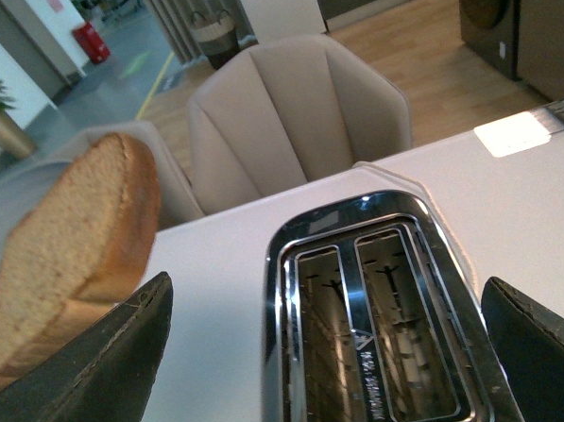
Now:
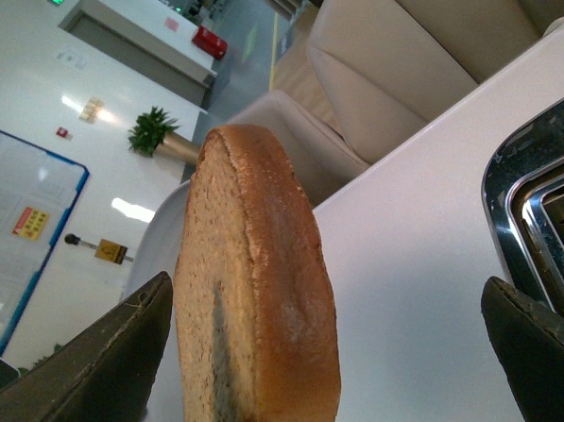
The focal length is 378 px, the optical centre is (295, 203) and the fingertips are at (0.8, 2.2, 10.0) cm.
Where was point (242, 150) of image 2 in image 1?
[133, 150]
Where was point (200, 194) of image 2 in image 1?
[84, 168]
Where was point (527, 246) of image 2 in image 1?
[280, 286]
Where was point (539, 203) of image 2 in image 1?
[295, 259]
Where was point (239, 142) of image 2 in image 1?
[131, 144]
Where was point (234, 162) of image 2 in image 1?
[127, 155]
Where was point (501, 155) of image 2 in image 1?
[286, 225]
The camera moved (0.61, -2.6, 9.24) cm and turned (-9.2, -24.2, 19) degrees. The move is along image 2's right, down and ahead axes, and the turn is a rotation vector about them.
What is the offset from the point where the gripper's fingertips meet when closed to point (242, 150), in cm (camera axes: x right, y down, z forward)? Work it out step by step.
In image 1: (133, 150)
Lens distortion: small
With the camera's turn undone = (133, 150) rotated by (9.2, 24.2, -19) degrees = (280, 122)
Shift in x = 280 − 242 = 38 px
Pixels from centre = 280 − 295 = -15 px
Depth = (focal length × move right − pixels from centre × move ahead) ÷ shift = (378 × 0.61 − (-15) × 9.24) ÷ 38 = (230.58 − (-138.6)) ÷ 38 = 369.18 ÷ 38 = 9.7 cm
Right of the camera = (x − centre x) × depth ÷ focal length = (242 − 295) × 9.7 ÷ 378 = -1.4 cm
Down from the camera = (y − centre y) × depth ÷ focal length = (150 − 203) × 9.7 ÷ 378 = -1.4 cm
From the fingertips = (right, down, depth) − fingertips = (-1.4, -1.4, 9.7) − (0.8, 2.2, 10.0) = (-2.2, -3.6, -0.3) cm
Between the fingers? no
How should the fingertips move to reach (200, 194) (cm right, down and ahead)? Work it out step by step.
In image 1: (84, 168)
Lens distortion: small
With the camera's turn undone = (84, 168) rotated by (9.2, 24.2, -19) degrees = (249, 153)
Shift in x = 249 − 200 = 49 px
Pixels from centre = 249 − 295 = -46 px
Depth = (focal length × move right − pixels from centre × move ahead) ÷ shift = (378 × 0.61 − (-46) × 9.24) ÷ 49 = (230.58 − (-425.04)) ÷ 49 = 655.62 ÷ 49 = 13.4 cm
Right of the camera = (x − centre x) × depth ÷ focal length = (200 − 295) × 13.4 ÷ 378 = -3.4 cm
Down from the camera = (y − centre y) × depth ÷ focal length = (194 − 203) × 13.4 ÷ 378 = -0.3 cm
From the fingertips = (right, down, depth) − fingertips = (-3.4, -0.3, 13.4) − (0.8, 2.2, 10.0) = (-4.2, -2.5, 3.4) cm
Between the fingers? no
